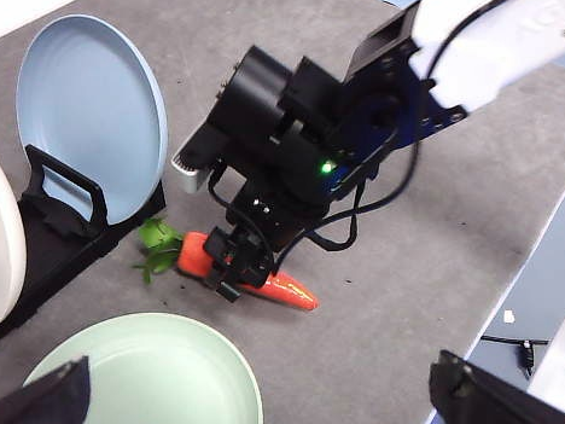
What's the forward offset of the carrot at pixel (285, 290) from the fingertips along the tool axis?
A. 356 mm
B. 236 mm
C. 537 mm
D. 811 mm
A
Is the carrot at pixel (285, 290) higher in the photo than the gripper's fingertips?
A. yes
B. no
A
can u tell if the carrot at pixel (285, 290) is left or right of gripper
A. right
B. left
A
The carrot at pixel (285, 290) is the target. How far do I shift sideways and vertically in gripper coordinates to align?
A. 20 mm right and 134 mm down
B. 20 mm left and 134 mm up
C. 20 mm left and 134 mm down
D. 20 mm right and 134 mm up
A
